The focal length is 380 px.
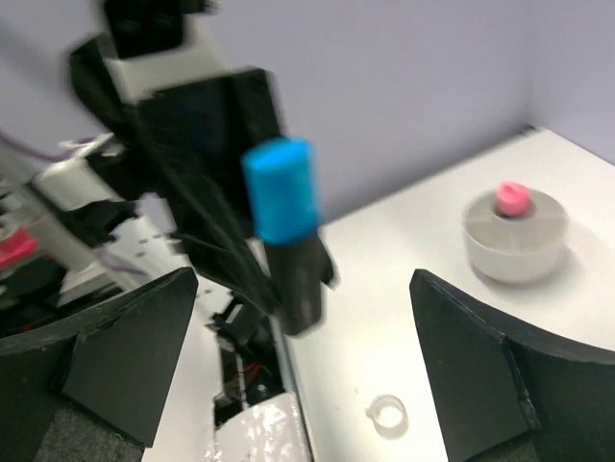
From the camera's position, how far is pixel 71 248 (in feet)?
3.463

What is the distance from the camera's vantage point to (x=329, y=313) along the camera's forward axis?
2.310 ft

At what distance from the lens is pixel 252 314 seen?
0.606 m

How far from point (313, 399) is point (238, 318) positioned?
0.579 feet

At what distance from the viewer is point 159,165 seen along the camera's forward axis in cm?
18.9

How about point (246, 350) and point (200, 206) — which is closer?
point (200, 206)

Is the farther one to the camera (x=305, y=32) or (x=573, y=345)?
(x=305, y=32)

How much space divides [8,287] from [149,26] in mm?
1844

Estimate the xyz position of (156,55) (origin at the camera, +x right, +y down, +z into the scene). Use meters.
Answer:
(-0.084, -0.091, 0.197)

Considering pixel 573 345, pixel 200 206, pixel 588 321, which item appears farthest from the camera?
pixel 588 321

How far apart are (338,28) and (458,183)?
0.409 meters

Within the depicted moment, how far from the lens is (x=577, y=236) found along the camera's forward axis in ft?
2.096

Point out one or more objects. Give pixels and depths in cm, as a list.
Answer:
- marker (288, 231): 14.7 cm
- round divided dish (513, 241): 56.5 cm
- pink cylinder (511, 197): 55.2 cm

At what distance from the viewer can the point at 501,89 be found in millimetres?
846

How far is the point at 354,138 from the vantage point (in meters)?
0.822

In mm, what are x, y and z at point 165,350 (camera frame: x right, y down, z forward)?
(-49, 40, 122)

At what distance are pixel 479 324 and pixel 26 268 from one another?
6.096ft

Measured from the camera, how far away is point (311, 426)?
0.568m
